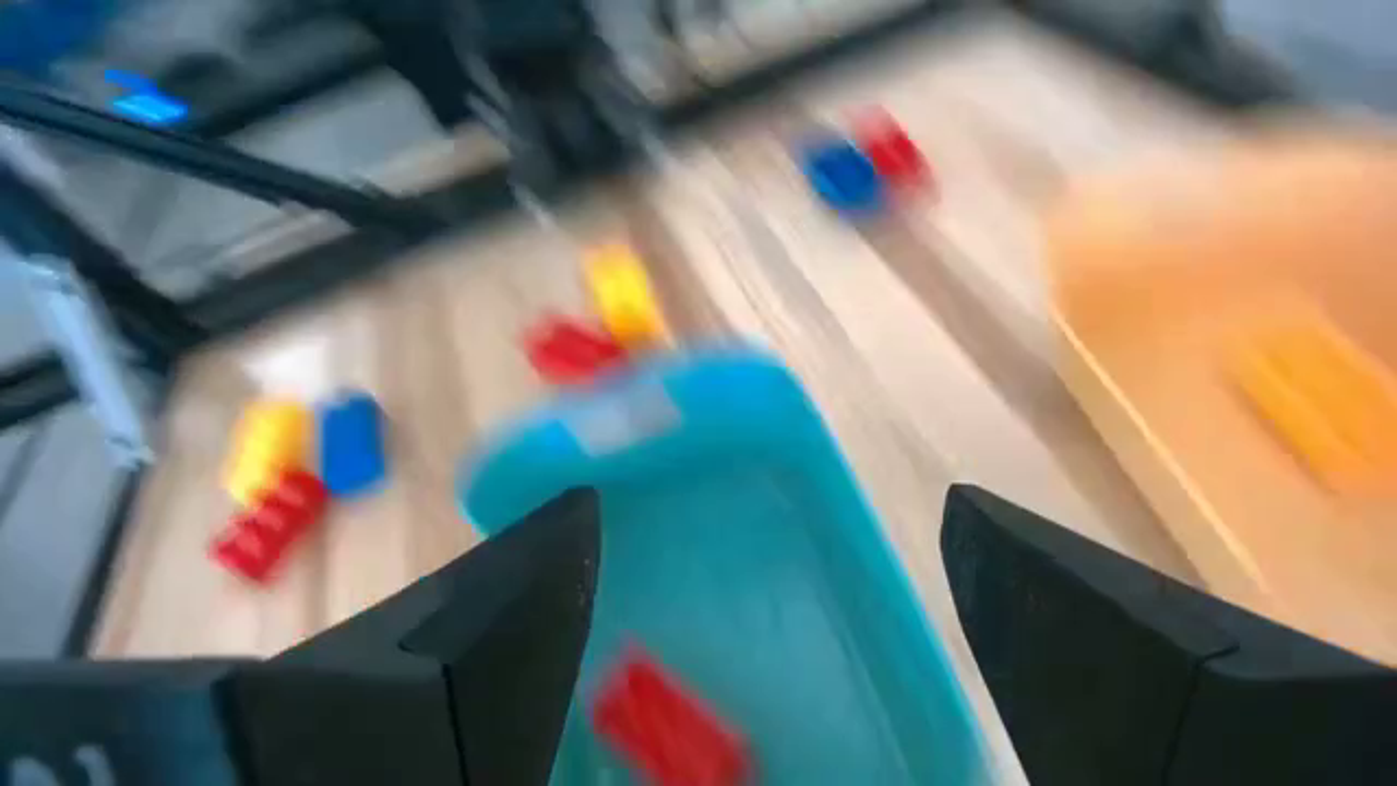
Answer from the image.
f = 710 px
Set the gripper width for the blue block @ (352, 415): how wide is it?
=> 3.8 cm.
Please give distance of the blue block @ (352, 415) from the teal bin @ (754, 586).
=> 27.1 cm.
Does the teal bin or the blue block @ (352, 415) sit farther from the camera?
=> The blue block.
